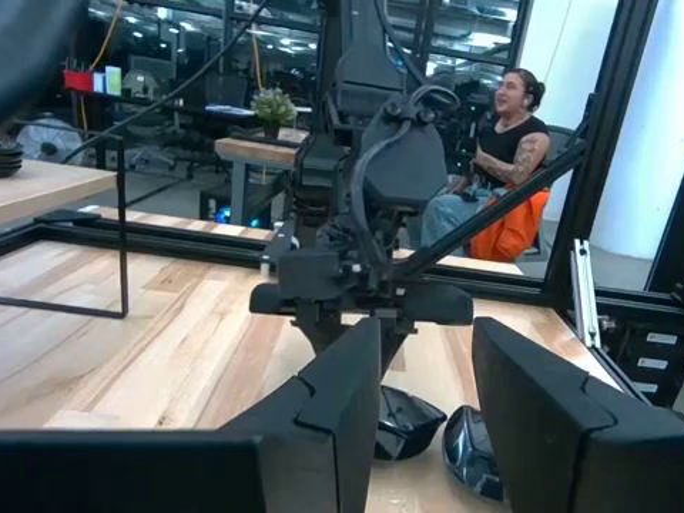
Q: What depth does the camera see the spot at (x=466, y=64) at? Tell me briefly.
A: Roughly 3.624 m.
Q: The spot at (x=593, y=412) or the spot at (x=567, y=37), farther from camera? Answer in a sentence.
A: That would be the spot at (x=567, y=37).
Q: the depth at the spot at (x=10, y=158)? Answer in a sentence.
A: The camera is 0.381 m from the spot at (x=10, y=158).
